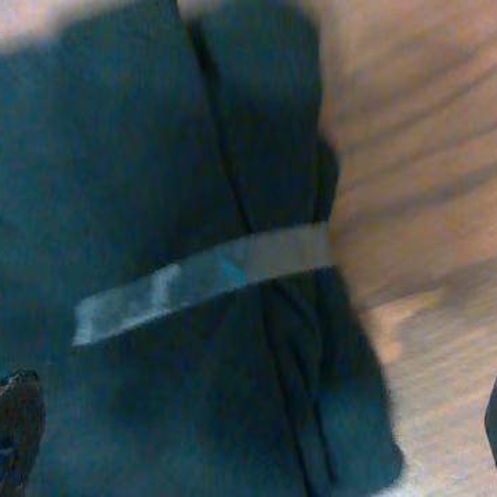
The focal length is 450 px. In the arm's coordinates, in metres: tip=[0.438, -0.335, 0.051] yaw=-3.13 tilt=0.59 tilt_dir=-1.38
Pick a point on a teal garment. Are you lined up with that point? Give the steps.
Teal garment: pixel (118, 145)
Going straight down, the gripper lands at: (281, 381)
Offset right in the picture ≈ -0.057 m
Offset up in the picture ≈ 0.079 m
Picture right, in the arm's axes = (cos(yaw), sin(yaw)) = (cos(-3.13), sin(-3.13)) = (-1.000, -0.012)
Picture up, in the arm's axes = (-sin(yaw), cos(yaw)) = (0.012, -1.000)
Move = offset right × picture right + offset up × picture up = -0.057 × (-1.000, -0.012) + 0.079 × (0.012, -1.000) = (0.058, -0.078) m
New position = tip + move = (0.438, -0.335) + (0.058, -0.078) = (0.496, -0.413) m
Length of the move = √(0.058² + (-0.078)²) = 0.097 m
Lined up (within 0.02 m)? 0.097 ≥ 0.02, so no
